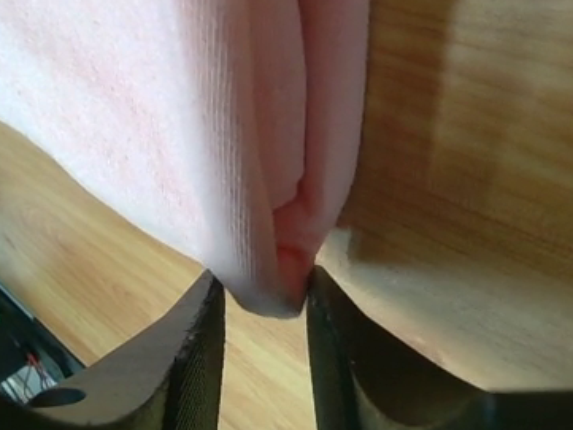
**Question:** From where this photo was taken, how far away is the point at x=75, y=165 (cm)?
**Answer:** 15.9

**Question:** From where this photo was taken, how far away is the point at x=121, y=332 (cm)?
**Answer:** 34.4

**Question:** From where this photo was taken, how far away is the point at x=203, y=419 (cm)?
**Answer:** 10.4

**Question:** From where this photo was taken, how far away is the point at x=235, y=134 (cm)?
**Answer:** 10.9

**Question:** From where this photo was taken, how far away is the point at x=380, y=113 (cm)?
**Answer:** 11.6

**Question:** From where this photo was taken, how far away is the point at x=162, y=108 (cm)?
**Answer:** 11.6

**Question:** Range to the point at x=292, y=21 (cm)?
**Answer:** 10.2

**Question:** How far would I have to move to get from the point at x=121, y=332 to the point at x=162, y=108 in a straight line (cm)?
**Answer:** 25.3

